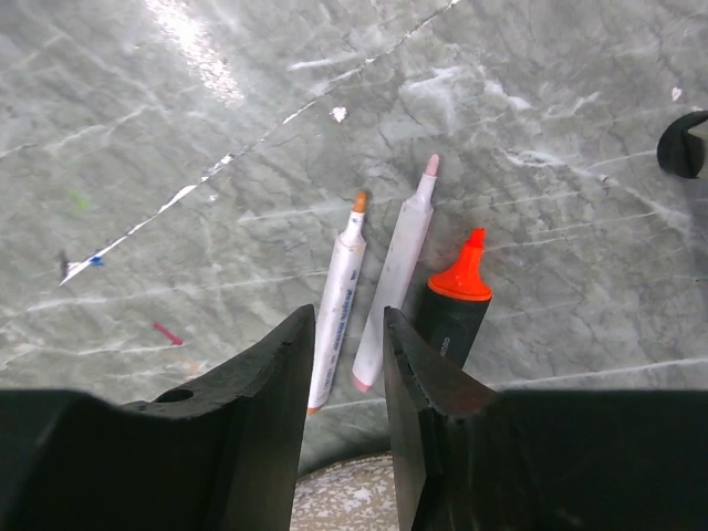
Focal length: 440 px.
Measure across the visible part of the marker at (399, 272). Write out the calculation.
Physical size ≈ 1.2 cm
Edge pixels: (383, 267), (410, 276)
Size in the image = √((410 - 383)² + (276 - 267)²) = 28 px
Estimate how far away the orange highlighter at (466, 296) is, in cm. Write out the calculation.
Physical size ≈ 2.7 cm
Edge pixels: (428, 280), (488, 305)
Size in the image = √((488 - 428)² + (305 - 280)²) = 65 px
Distance from the camera = focal length · physical size / size in the image = 440 · 2.7 / 65 = 18.3 cm
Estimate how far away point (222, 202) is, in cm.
17.7
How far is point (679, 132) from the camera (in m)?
0.155
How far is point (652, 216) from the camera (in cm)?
17.4
